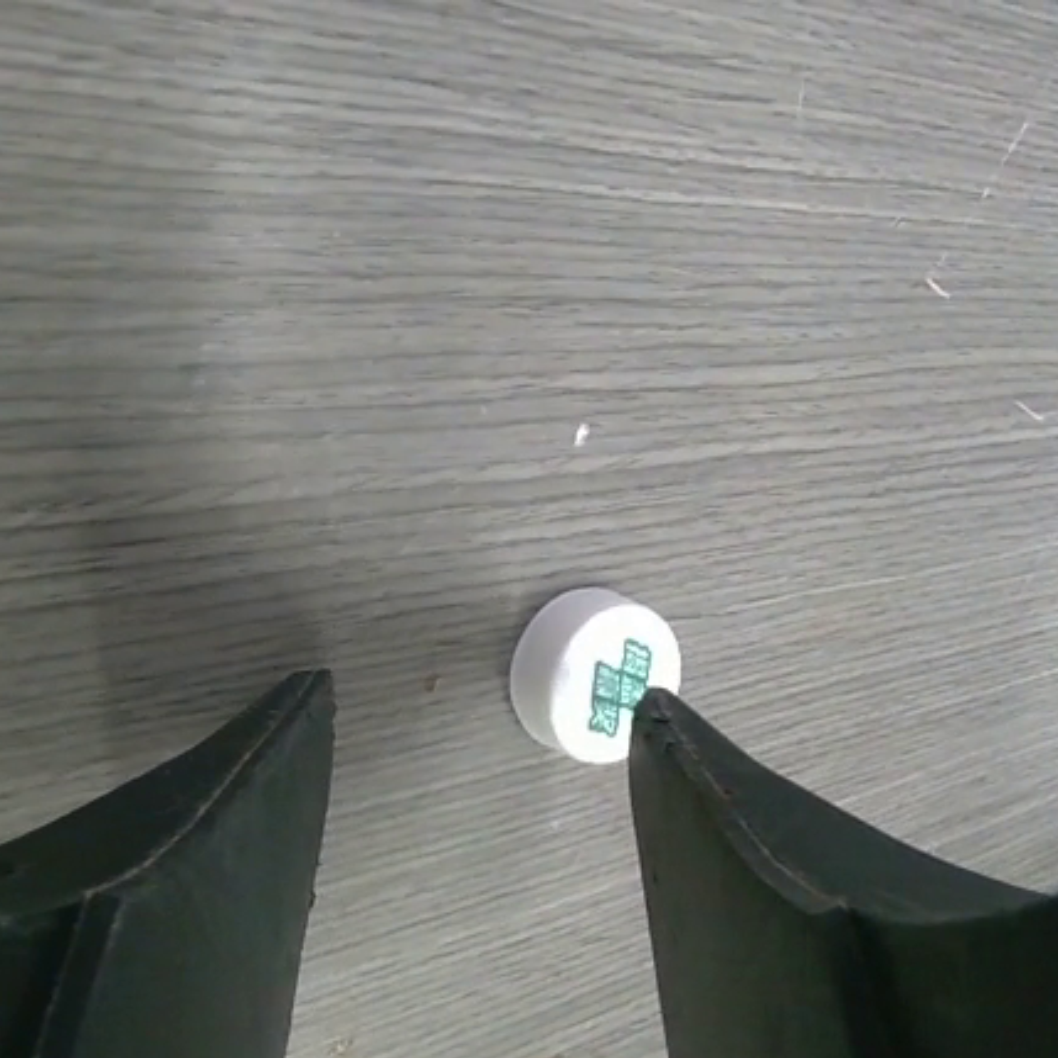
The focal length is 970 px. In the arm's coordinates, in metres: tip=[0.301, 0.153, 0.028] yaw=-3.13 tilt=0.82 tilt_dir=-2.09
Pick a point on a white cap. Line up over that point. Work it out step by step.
White cap: pixel (585, 659)
Where the gripper would land: (432, 680)
Error right in the picture ~ 0.023 m
Error up in the picture ~ 0.003 m
Picture right, in the arm's axes = (cos(yaw), sin(yaw)) = (cos(-3.13), sin(-3.13)) = (-1.000, -0.012)
Picture up, in the arm's axes = (-sin(yaw), cos(yaw)) = (0.012, -1.000)
Move = error right * picture right + error up * picture up = 0.023 * (-1.000, -0.012) + 0.003 * (0.012, -1.000) = (-0.023, -0.003) m
New position = tip + move = (0.301, 0.153) + (-0.023, -0.003) = (0.278, 0.150) m
Distance to move = sqrt((-0.023)**2 + (-0.003)**2) = 0.023 m
Lined up before the move (within 0.02 m)? 0.023 >= 0.02, so no
